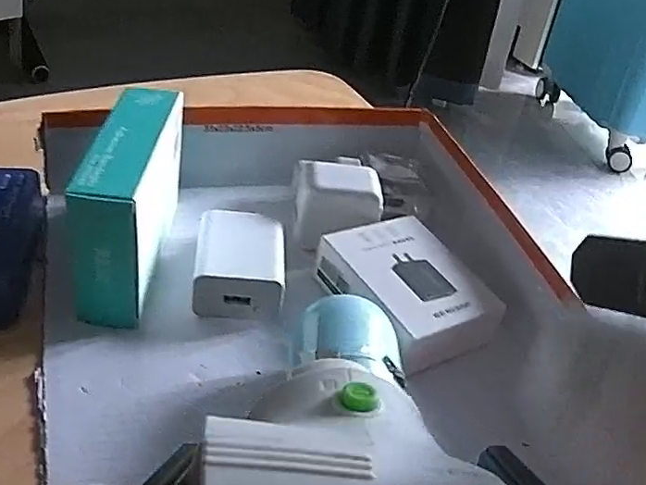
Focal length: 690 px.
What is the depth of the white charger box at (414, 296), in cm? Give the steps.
Real span: about 7.9 cm
Endpoints: (350, 229), (466, 351)
Apparent span = sqrt((466 - 350)^2 + (351 - 229)^2) = 168 px
Distance from the camera = focal length * real span / apparent span = 690 * 7.9 / 168 = 32.4 cm
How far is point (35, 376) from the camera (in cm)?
26.1
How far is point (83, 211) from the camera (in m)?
0.25
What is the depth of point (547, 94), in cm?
154.4
